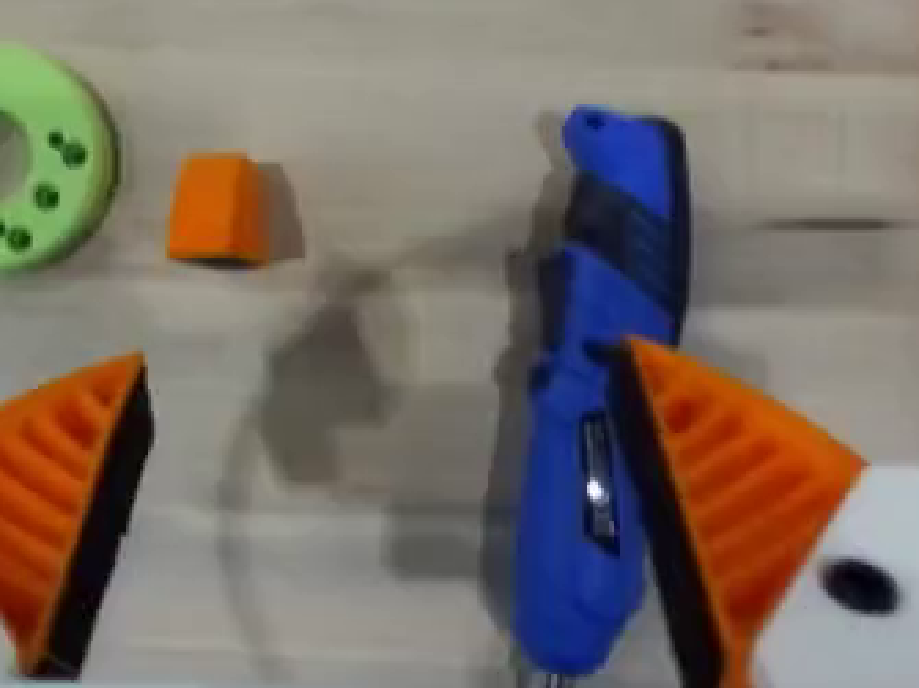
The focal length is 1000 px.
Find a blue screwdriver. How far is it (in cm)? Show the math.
Pixel: (610, 278)
Edges: (579, 675), (627, 115)
Size in the image = √((627 − 579)² + (675 − 115)²) = 562 px
Physical size ≈ 19.5 cm
Distance = focal length × physical size ÷ size in the image = 1000 × 19.5 ÷ 562 = 34.7 cm
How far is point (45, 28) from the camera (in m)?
0.393
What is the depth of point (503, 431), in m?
0.387
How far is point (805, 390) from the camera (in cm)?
38.3
